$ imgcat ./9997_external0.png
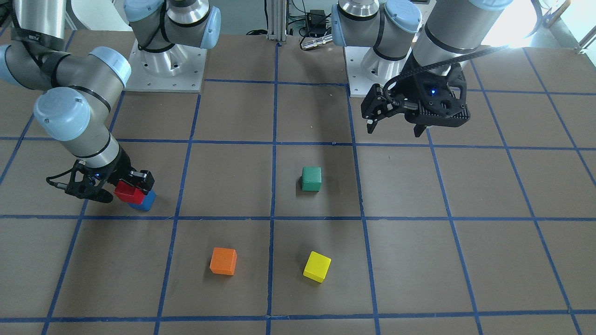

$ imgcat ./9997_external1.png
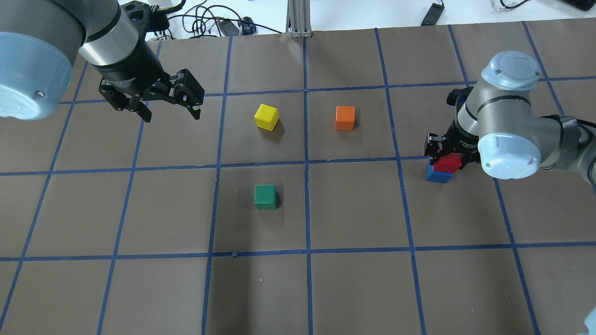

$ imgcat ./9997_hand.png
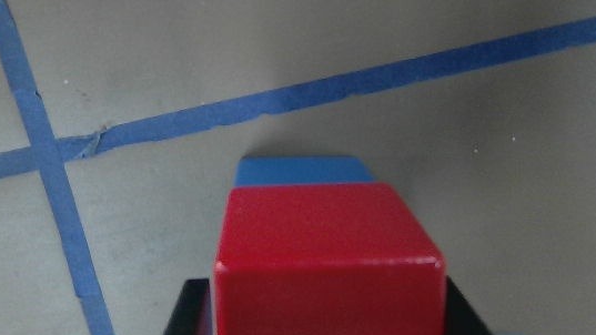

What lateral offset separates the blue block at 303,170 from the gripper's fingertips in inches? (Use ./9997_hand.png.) The side-to-side move that centers the gripper on the blue block at 303,170 is 0.1 inches to the left.
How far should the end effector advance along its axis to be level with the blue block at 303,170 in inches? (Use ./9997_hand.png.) In the gripper's forward direction, the gap from the tips to the blue block at 303,170 measures 1.3 inches.
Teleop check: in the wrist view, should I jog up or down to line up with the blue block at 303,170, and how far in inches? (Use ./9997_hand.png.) In the gripper's own frame, the blue block at 303,170's up/down displacement from the approach line is 1.3 inches up.
